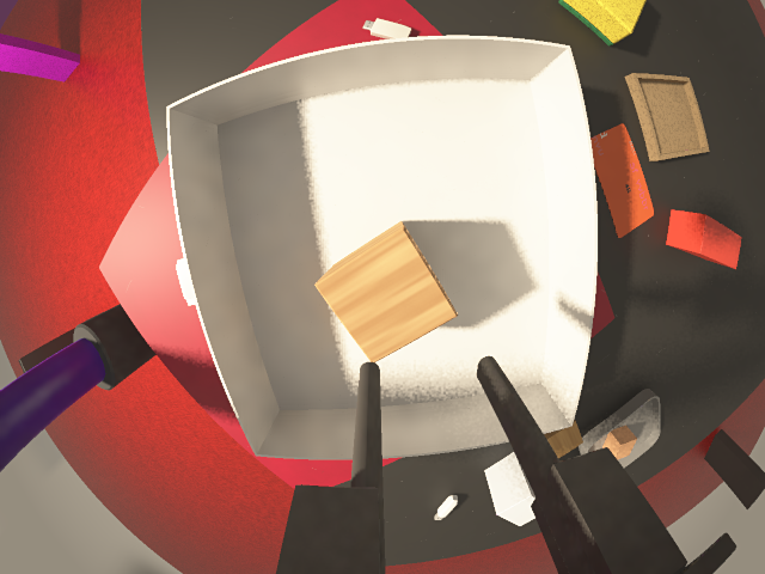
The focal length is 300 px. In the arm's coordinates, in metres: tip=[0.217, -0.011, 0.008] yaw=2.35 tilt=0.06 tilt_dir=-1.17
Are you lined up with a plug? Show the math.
Plug: pixel (387, 29)
Where the gripper would land: (420, 324)
Gap right in the picture ≈ -0.016 m
Gap up in the picture ≈ 0.196 m
Picture right, in the arm's axes = (cos(yaw), sin(yaw)) = (cos(2.35), sin(2.35)) = (-0.703, 0.711)
Picture up, in the arm's axes = (-sin(yaw), cos(yaw)) = (-0.711, -0.703)
Move = gap right × picture right + gap up × picture up = -0.016 × (-0.703, 0.711) + 0.196 × (-0.711, -0.703) = (-0.128, -0.149) m
Goal = tip + move = (0.217, -0.011) + (-0.128, -0.149) = (0.089, -0.160) m
Distance to move = √((-0.128)² + (-0.149)²) = 0.196 m
Lined up (within 0.02 m)? 0.196 ≥ 0.02, so no
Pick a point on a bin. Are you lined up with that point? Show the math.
Bin: pixel (365, 170)
Where the gripper would land: (420, 324)
Gap right in the picture ≈ -0.033 m
Gap up in the picture ≈ 0.086 m
Picture right, in the arm's axes = (cos(yaw), sin(yaw)) = (cos(2.35), sin(2.35)) = (-0.703, 0.711)
Picture up, in the arm's axes = (-sin(yaw), cos(yaw)) = (-0.711, -0.703)
Move = gap right × picture right + gap up × picture up = -0.033 × (-0.703, 0.711) + 0.086 × (-0.711, -0.703) = (-0.038, -0.084) m
Goal = tip + move = (0.217, -0.011) + (-0.038, -0.084) = (0.179, -0.095) m
Distance to move = √((-0.038)² + (-0.084)²) = 0.092 m
Lined up (within 0.02 m)? 0.092 ≥ 0.02, so no
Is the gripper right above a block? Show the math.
Block: pixel (510, 490)
Where the gripper would land: (420, 324)
Gap right in the picture ≈ 0.099 m
Gap up in the picture ≈ -0.185 m
Picture right, in the arm's axes = (cos(yaw), sin(yaw)) = (cos(2.35), sin(2.35)) = (-0.703, 0.711)
Picture up, in the arm's axes = (-sin(yaw), cos(yaw)) = (-0.711, -0.703)
Move = gap right × picture right + gap up × picture up = 0.099 × (-0.703, 0.711) + (-0.185) × (-0.711, -0.703) = (0.062, 0.200) m
Goal = tip + move = (0.217, -0.011) + (0.062, 0.200) = (0.279, 0.189) m
Distance to move = √(0.062² + 0.200²) = 0.209 m
Lined up (within 0.02 m)? 0.209 ≥ 0.02, so no
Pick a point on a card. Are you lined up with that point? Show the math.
Card: pixel (622, 179)
Where the gripper would land: (420, 324)
Gap right in the picture ≈ 0.177 m
Gap up in the picture ≈ 0.097 m
Picture right, in the arm's axes = (cos(yaw), sin(yaw)) = (cos(2.35), sin(2.35)) = (-0.703, 0.711)
Picture up, in the arm's axes = (-sin(yaw), cos(yaw)) = (-0.711, -0.703)
Move = gap right × picture right + gap up × picture up = 0.177 × (-0.703, 0.711) + 0.097 × (-0.711, -0.703) = (-0.193, 0.058) m
Goal = tip + move = (0.217, -0.011) + (-0.193, 0.058) = (0.024, 0.047) m
Distance to move = √((-0.193)² + 0.058²) = 0.202 m
Lined up (within 0.02 m)? 0.202 ≥ 0.02, so no
